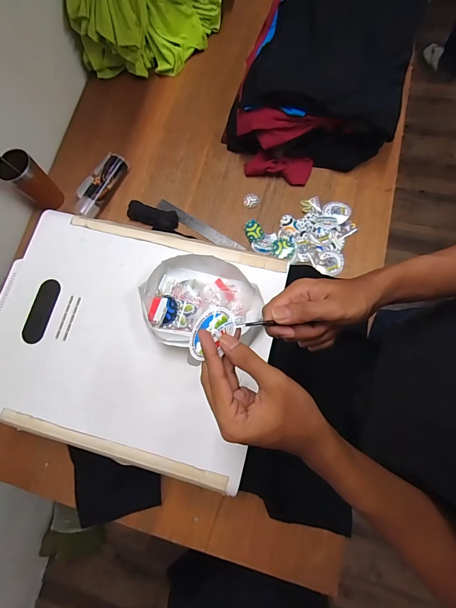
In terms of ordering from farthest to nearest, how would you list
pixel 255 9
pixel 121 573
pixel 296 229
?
pixel 121 573, pixel 255 9, pixel 296 229

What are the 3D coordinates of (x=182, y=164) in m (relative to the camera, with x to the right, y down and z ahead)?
(-0.119, -0.367, 0.851)

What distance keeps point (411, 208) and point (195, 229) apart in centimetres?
126.9

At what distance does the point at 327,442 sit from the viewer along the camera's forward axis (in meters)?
0.290

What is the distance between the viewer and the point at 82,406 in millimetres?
557

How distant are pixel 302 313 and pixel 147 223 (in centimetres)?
60.6

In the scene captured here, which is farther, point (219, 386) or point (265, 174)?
point (265, 174)

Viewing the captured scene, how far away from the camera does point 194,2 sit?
87.4cm

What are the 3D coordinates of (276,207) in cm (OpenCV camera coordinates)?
(12.1, -23.9, 79.9)

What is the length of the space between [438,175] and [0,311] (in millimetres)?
1880

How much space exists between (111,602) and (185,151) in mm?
1744

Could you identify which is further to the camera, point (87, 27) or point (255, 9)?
point (255, 9)

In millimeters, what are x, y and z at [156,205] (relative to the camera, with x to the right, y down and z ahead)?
(-181, -251, 823)

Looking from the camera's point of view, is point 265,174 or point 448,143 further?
point 448,143

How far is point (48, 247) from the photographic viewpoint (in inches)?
24.53

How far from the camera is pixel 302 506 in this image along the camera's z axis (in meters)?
0.612

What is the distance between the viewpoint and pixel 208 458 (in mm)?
512

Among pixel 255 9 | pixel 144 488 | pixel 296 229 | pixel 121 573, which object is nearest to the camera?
pixel 144 488

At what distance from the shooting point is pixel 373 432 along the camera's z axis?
415 millimetres

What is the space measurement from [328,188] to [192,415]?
61.9cm

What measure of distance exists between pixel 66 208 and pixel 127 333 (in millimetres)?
472

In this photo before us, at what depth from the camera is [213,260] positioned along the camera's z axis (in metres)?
0.552

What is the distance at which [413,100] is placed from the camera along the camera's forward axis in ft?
5.505
